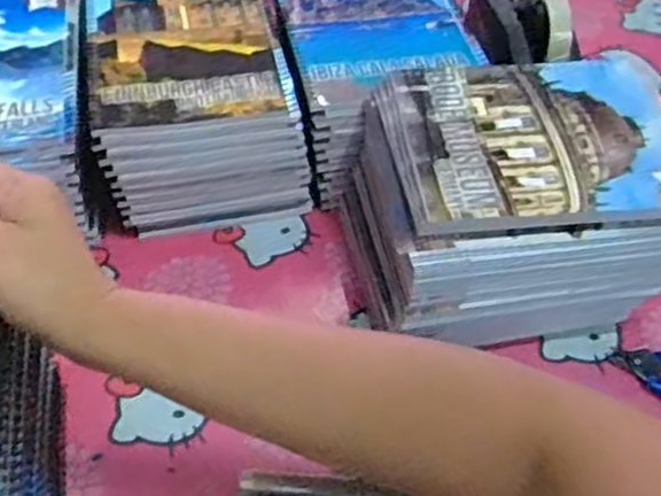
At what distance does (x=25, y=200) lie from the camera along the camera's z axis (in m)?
0.375

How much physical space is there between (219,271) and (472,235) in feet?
0.722

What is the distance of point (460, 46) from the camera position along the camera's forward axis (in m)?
0.637

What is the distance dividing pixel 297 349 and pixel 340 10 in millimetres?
382

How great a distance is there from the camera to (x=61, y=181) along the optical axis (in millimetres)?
564

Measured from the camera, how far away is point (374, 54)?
627 mm

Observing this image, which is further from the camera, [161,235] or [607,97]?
[161,235]

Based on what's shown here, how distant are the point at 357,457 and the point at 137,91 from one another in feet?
1.116

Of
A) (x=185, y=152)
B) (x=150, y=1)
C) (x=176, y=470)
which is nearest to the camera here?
(x=176, y=470)

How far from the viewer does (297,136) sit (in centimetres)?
60.5

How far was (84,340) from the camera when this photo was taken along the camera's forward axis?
0.370m

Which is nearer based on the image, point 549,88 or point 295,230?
point 549,88

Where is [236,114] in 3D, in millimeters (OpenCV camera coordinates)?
(-70, -100, 576)

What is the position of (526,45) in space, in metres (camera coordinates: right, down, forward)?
(0.177, -0.183, 0.698)

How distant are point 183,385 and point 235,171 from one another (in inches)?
10.82

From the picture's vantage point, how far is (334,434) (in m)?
0.375

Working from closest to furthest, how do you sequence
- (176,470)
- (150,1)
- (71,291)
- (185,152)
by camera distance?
1. (71,291)
2. (176,470)
3. (185,152)
4. (150,1)

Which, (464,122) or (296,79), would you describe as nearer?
(464,122)

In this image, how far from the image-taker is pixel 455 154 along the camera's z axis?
53.2 cm

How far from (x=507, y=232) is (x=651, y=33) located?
491 mm

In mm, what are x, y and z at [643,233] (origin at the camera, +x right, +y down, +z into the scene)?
(211, -10, 531)

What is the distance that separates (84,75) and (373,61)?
227mm

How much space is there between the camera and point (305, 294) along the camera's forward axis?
61.9cm
